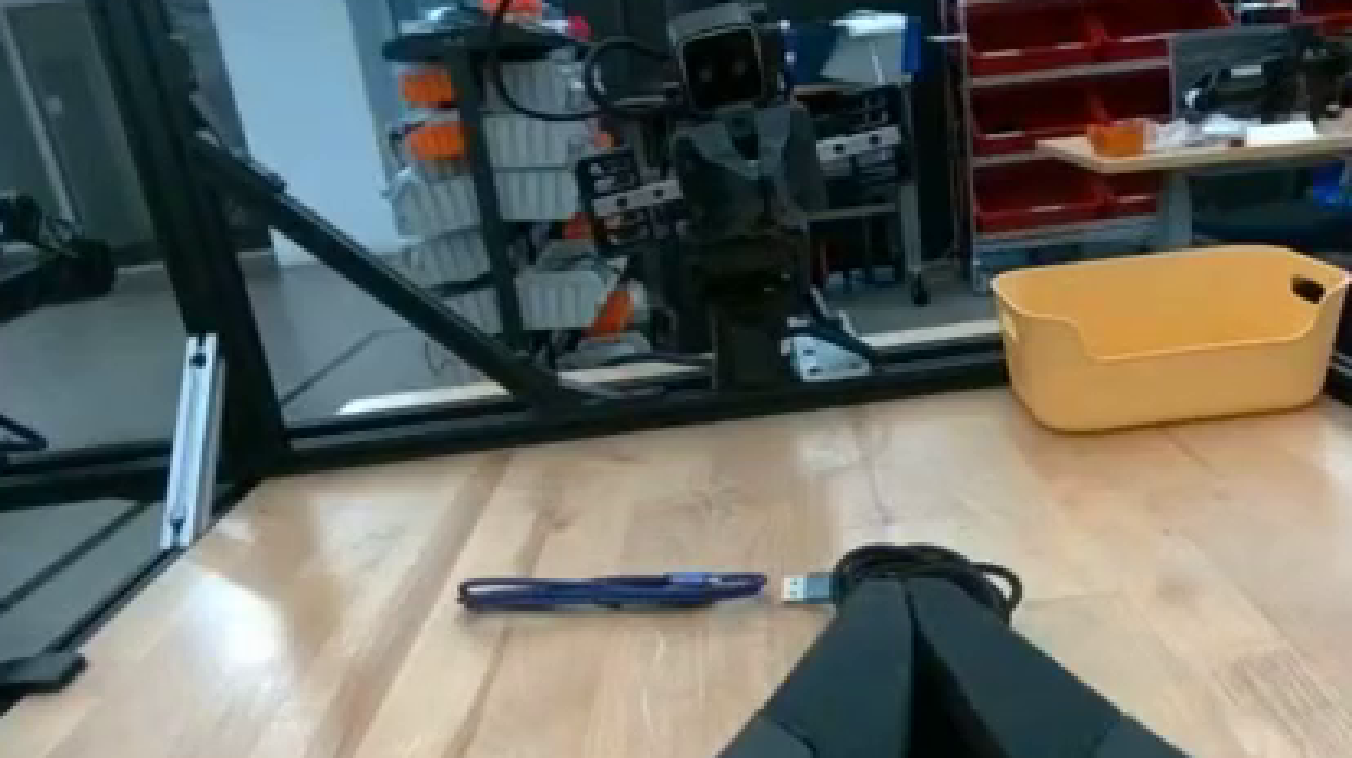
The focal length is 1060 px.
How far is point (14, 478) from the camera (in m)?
0.75
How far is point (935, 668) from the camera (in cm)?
8.4
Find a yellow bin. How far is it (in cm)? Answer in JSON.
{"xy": [1216, 308], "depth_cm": 72.3}
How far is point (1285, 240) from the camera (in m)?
3.12
